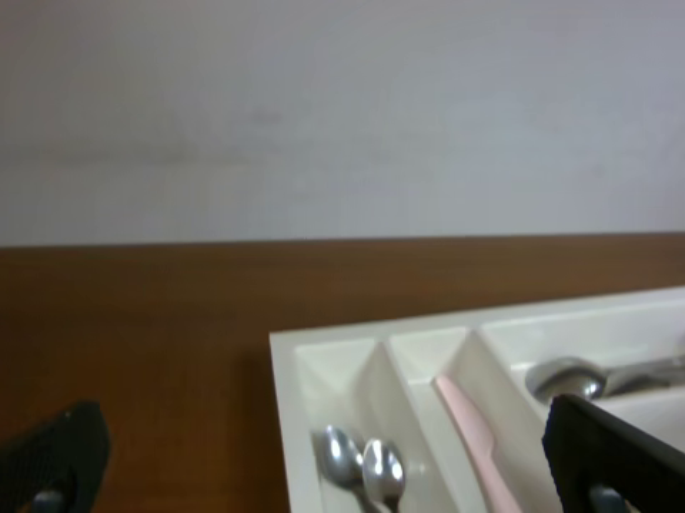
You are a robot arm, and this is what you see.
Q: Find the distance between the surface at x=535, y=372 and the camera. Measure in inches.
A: 16.3 in from the camera.
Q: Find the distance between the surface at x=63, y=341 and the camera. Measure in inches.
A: 17.4 in from the camera.
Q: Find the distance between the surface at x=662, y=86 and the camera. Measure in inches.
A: 23.5 in from the camera.
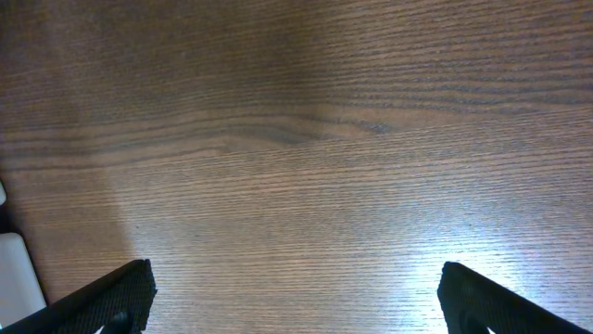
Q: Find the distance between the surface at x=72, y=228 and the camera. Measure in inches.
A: 8.6 in from the camera.
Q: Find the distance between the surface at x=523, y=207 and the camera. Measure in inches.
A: 6.6 in from the camera.
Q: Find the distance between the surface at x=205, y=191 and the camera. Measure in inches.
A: 7.8 in from the camera.
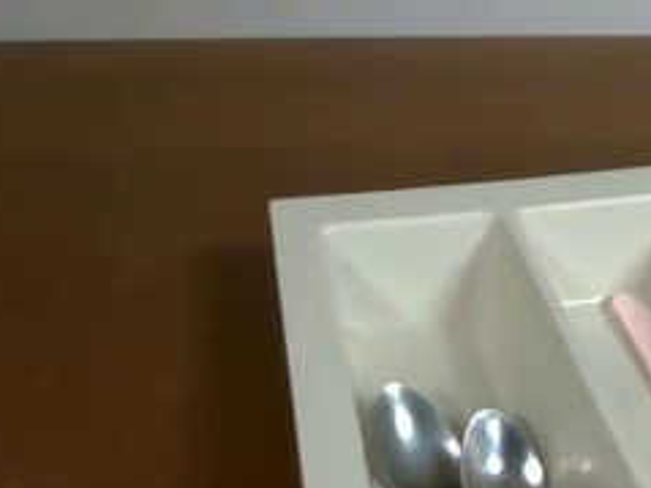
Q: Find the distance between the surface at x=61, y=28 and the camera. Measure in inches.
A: 23.6 in from the camera.
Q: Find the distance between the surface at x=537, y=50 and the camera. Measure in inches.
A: 22.8 in from the camera.
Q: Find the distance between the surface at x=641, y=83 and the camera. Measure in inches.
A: 21.2 in from the camera.
